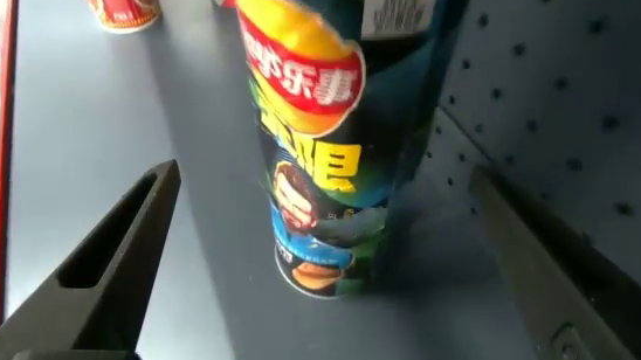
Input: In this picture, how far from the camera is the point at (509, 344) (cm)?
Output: 22.1 centimetres
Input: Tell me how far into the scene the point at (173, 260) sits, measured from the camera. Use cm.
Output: 24.7 centimetres
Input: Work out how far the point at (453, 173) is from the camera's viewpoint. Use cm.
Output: 25.2 centimetres
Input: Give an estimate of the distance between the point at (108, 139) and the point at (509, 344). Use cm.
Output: 33.1 centimetres
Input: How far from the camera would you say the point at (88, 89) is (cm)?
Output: 35.8 centimetres
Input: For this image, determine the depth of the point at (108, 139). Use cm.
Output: 31.6 centimetres
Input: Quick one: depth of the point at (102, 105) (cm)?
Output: 34.3 centimetres
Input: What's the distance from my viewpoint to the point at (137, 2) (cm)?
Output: 36.6 centimetres
